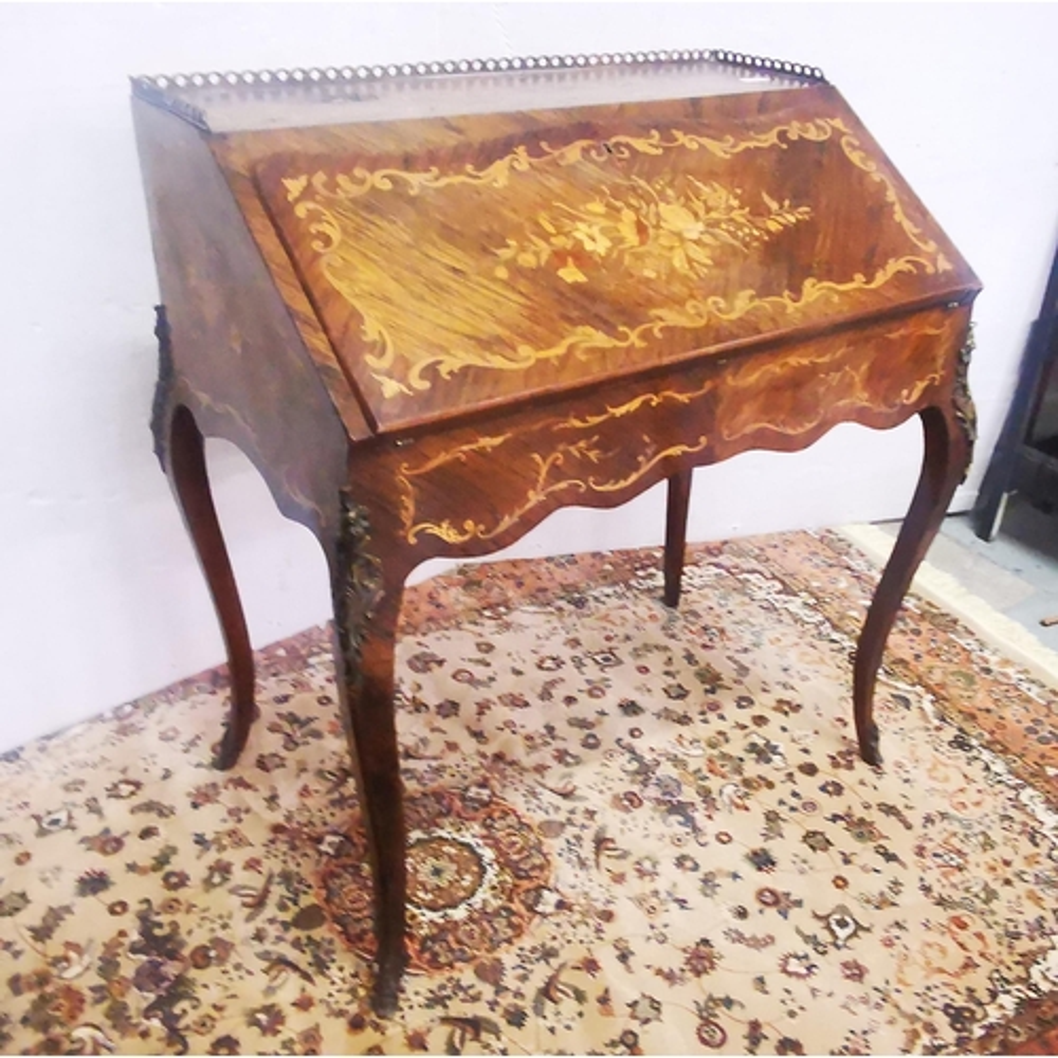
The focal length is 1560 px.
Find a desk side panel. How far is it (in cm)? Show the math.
Location: (235, 329)
Opposite edges: (142, 104), (316, 527)
Apparent size = sqrt((316 - 142)**2 + (527 - 104)**2) = 457 px
True size ~ 46.8 cm
Depth = focal length * true size / apparent size = 1560 * 46.8 / 457 = 159.8 cm
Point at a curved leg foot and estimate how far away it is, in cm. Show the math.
Location: (375, 735)
Opposite edges: (345, 498), (392, 1010)
Apparent size = sqrt((392 - 345)**2 + (1010 - 498)**2) = 514 px
True size ~ 52.2 cm
Depth = focal length * true size / apparent size = 1560 * 52.2 / 514 = 158.4 cm
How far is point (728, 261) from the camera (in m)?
1.71
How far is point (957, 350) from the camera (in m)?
1.88
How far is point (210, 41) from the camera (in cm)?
195.0
